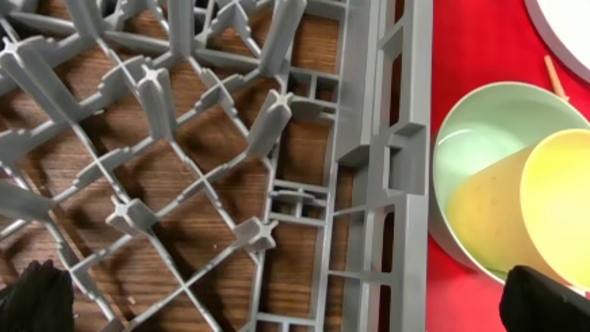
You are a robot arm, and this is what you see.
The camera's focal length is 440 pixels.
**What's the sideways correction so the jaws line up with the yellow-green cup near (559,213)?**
right by 14.3 cm

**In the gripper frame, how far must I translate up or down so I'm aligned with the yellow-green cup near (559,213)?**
down by 6.4 cm

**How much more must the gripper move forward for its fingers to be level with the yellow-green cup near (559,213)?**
approximately 11.6 cm

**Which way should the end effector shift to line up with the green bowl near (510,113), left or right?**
right

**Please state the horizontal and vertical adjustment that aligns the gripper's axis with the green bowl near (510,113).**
right by 14.4 cm and down by 3.8 cm

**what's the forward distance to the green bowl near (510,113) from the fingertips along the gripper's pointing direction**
approximately 18.8 cm

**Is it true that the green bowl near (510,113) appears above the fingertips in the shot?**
yes

